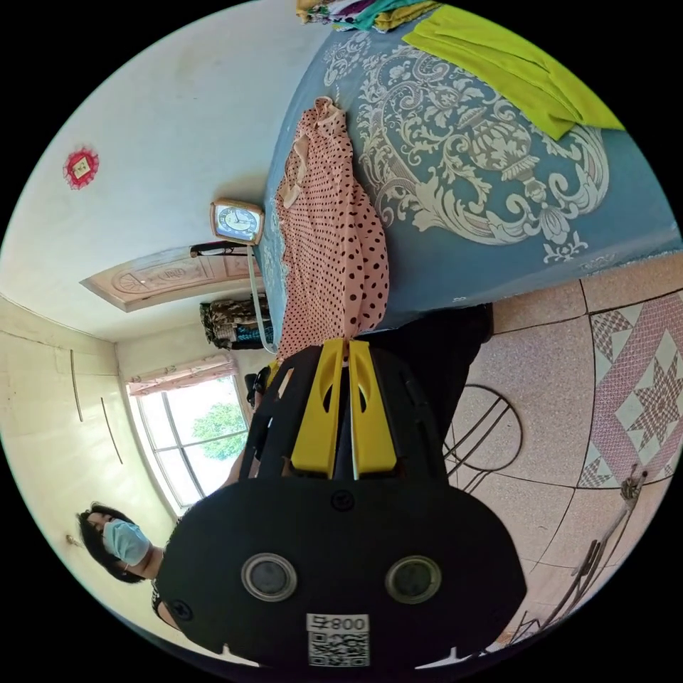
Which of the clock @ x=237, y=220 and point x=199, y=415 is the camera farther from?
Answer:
point x=199, y=415
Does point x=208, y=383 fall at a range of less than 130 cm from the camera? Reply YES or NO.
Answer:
NO
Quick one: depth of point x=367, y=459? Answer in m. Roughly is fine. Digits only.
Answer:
0.06
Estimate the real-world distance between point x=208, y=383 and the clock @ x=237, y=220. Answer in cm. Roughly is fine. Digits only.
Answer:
274
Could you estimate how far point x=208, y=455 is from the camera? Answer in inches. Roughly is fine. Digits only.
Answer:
107
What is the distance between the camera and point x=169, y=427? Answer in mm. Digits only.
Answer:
2452
